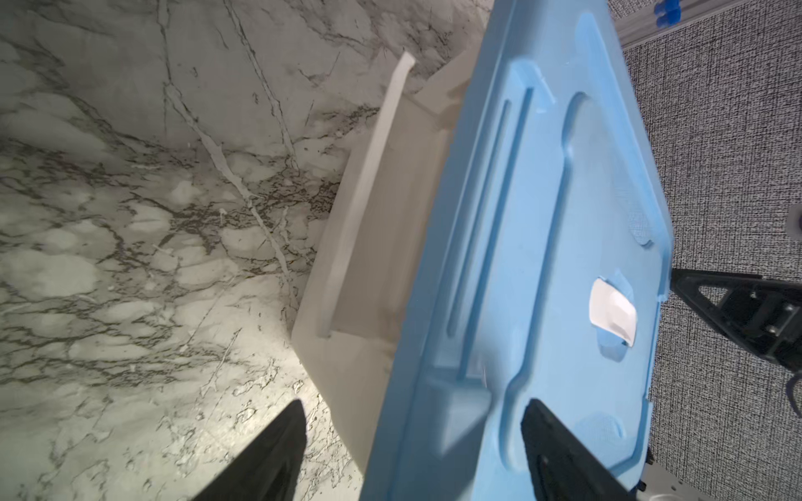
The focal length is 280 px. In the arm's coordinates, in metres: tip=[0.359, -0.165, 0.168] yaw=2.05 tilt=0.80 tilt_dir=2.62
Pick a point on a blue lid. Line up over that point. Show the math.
Blue lid: at (549, 216)
Spot straight below the gripper: (410, 419)
Gap right in the picture ≈ 0.064 m
Gap up in the picture ≈ 0.065 m
Picture right, in the arm's axes = (cos(yaw), sin(yaw)) = (cos(2.05), sin(2.05)) = (-0.461, 0.887)
Picture up, in the arm's axes = (-sin(yaw), cos(yaw)) = (-0.887, -0.461)
Move = gap right × picture right + gap up × picture up = 0.064 × (-0.461, 0.887) + 0.065 × (-0.887, -0.461) = (-0.087, 0.027) m
Target = tip + move = (0.359, -0.165) + (-0.087, 0.027) = (0.272, -0.138) m
Length of the move = √((-0.087)² + 0.027²) = 0.091 m
Lined up to begin with (within 0.02 m)? 0.091 ≥ 0.02, so no
